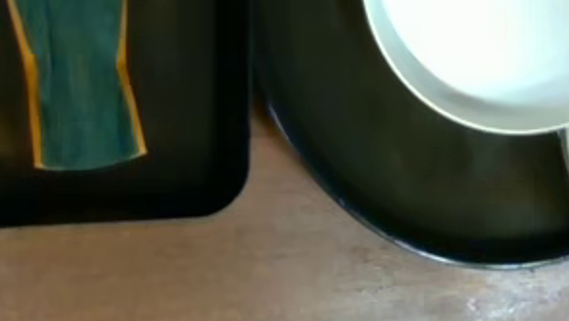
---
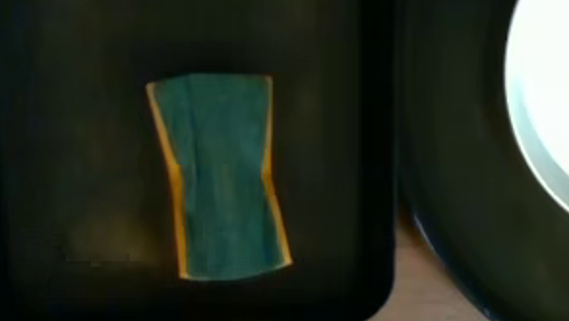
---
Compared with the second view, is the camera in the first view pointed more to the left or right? right
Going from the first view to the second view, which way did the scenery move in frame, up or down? down
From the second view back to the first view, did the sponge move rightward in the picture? no
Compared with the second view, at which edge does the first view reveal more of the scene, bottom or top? bottom
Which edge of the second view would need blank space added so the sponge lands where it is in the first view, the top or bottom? bottom
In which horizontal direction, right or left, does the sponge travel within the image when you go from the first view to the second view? right
